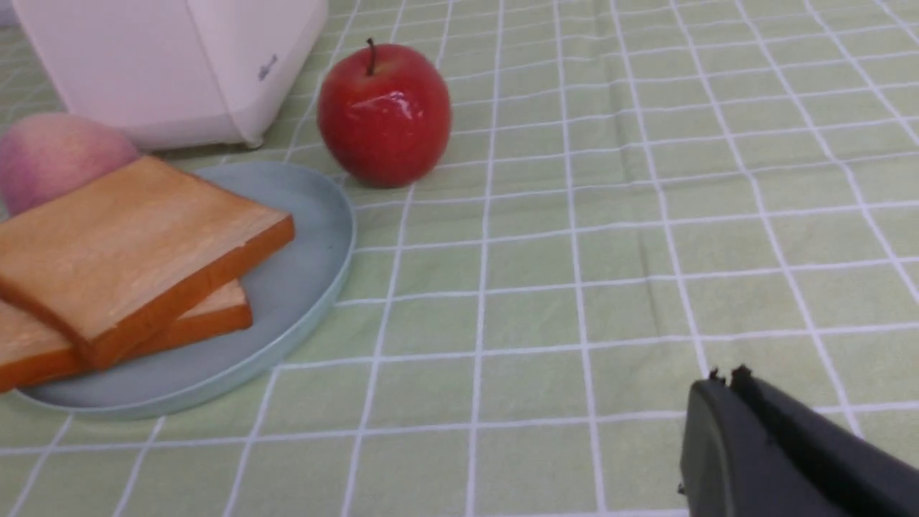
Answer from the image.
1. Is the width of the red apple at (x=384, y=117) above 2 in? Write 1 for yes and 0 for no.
1
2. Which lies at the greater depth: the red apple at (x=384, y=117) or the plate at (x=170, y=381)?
The red apple is deeper.
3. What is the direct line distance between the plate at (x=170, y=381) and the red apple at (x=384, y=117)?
Roughly 173 mm in a straight line.
